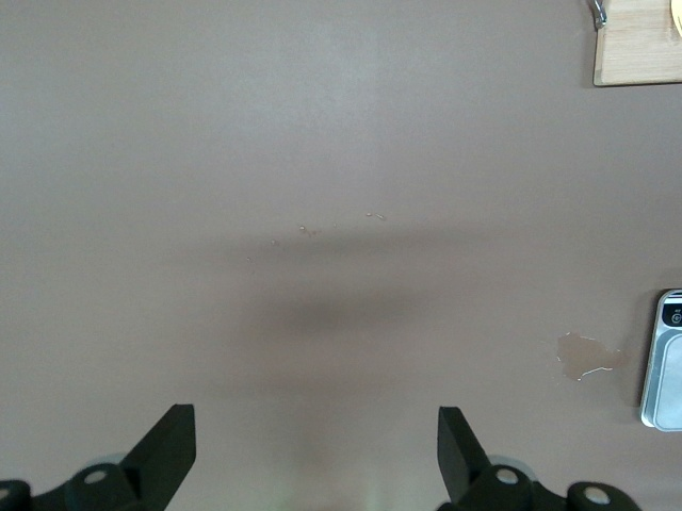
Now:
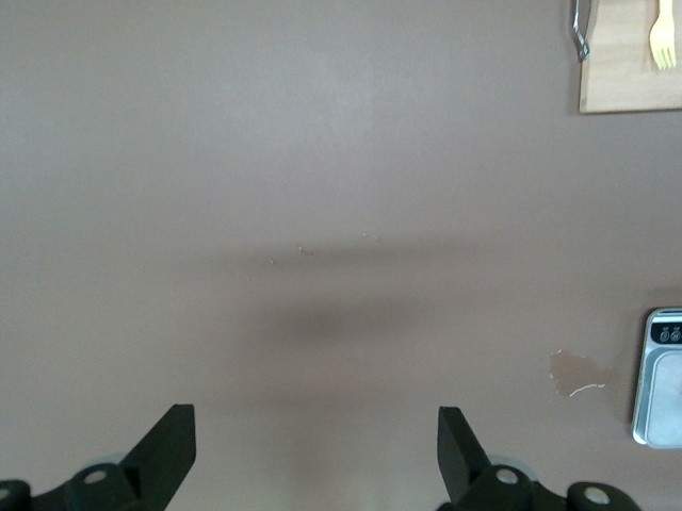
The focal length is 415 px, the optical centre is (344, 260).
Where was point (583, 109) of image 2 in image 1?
[598, 81]
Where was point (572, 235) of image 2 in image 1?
[583, 214]
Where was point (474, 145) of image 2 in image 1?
[483, 119]
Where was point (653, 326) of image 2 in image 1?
[665, 308]
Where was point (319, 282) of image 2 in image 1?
[321, 263]
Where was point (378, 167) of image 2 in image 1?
[383, 143]
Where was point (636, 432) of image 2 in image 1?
[645, 416]
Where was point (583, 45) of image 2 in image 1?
[599, 12]
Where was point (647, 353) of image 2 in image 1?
[658, 336]
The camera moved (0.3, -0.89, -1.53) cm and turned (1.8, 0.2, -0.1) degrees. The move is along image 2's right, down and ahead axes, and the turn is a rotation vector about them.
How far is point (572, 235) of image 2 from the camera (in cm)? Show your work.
Same point in image 1: (583, 214)
Lens distortion: small
With the camera's turn undone = (583, 214) rotated by (-1.8, -0.2, 0.1) degrees = (580, 228)
Disparity in x = 580 - 572 = 8 px, too small to triangulate
Depth by eye ≈ 53.6 cm
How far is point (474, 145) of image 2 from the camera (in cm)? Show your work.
Same point in image 1: (483, 119)
Lens distortion: small
With the camera's turn undone = (483, 119) rotated by (-1.8, -0.2, 0.1) degrees = (480, 134)
Disparity in y = 134 - 145 = -11 px
Pixels from centre = 134 - 260 = -126 px
Depth = (focal length × move down - pixels from centre × move ahead) / disparity = (415 × (-0.89) - (-126) × (-1.53)) / (-11) = (-369.35 - 192.78) / (-11) = -562.13 / (-11) = 51.1 cm
